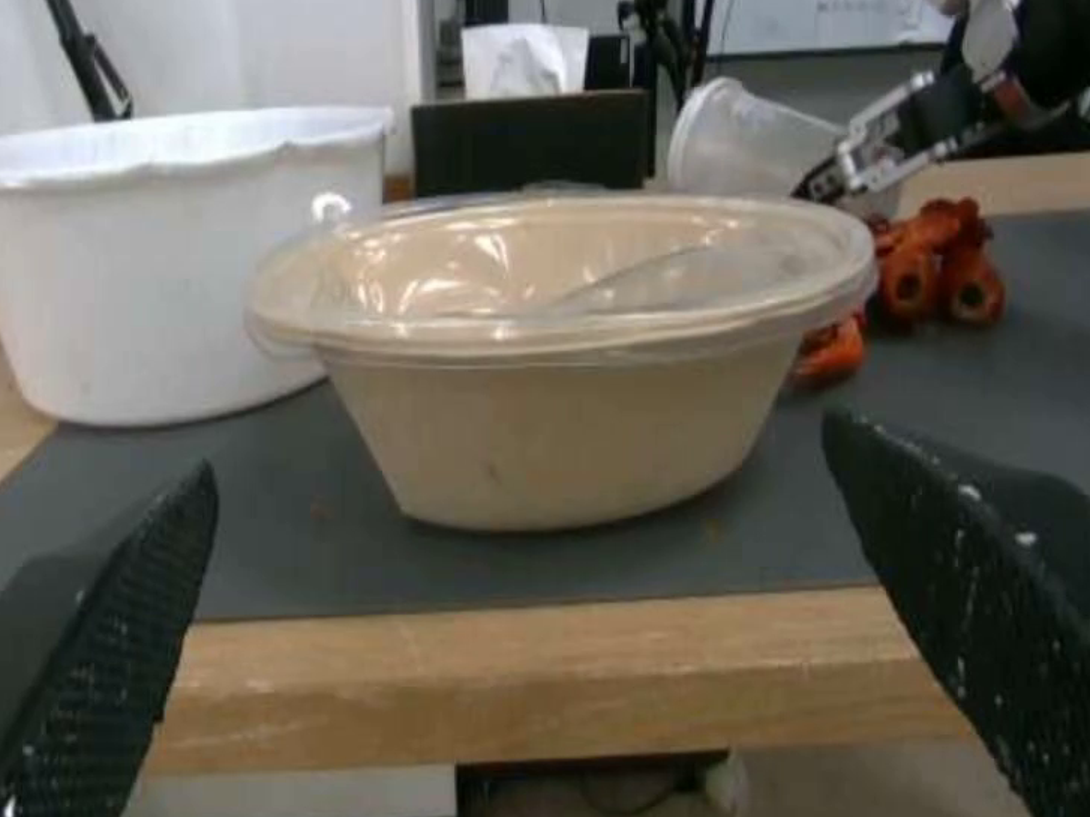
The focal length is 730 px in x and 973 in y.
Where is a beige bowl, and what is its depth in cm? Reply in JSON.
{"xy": [522, 392], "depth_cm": 19.7}
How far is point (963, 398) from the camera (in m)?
0.308
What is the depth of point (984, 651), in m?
0.082
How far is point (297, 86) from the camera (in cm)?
74.8
